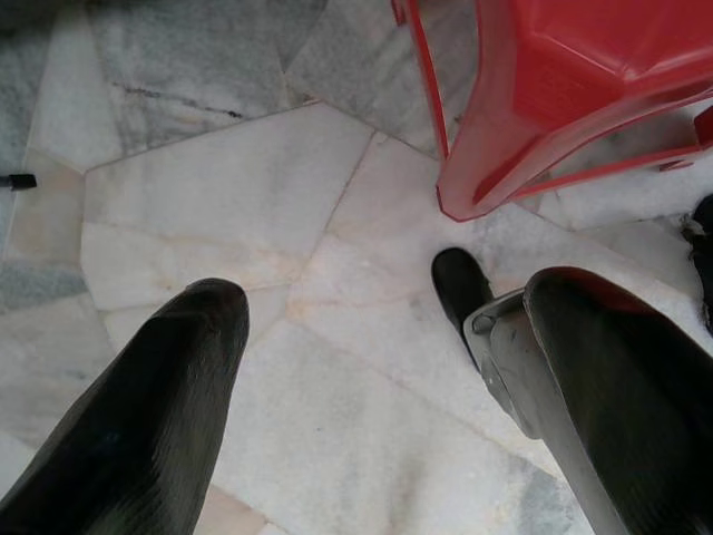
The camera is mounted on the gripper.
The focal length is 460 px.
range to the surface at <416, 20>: 501 millimeters
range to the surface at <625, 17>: 185 millimeters
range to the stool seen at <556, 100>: 207 millimeters
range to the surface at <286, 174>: 668 millimeters
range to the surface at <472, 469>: 665 millimeters
